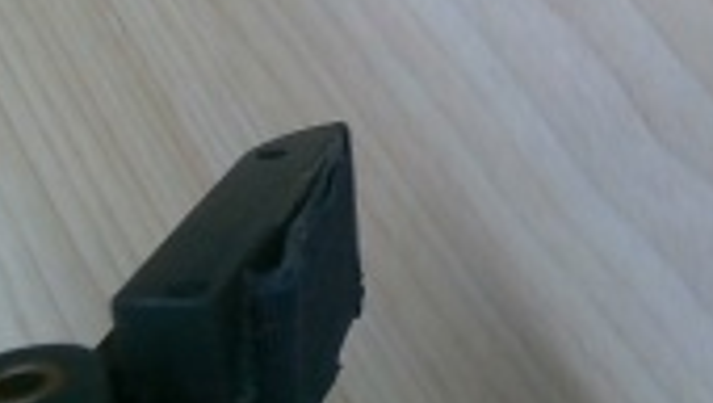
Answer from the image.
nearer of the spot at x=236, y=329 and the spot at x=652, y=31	the spot at x=236, y=329
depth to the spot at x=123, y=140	16.0 centimetres
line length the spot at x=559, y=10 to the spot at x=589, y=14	0.6 centimetres
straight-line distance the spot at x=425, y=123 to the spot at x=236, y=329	9.3 centimetres
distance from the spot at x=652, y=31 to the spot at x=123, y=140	9.5 centimetres
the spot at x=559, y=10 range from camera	16.6 centimetres
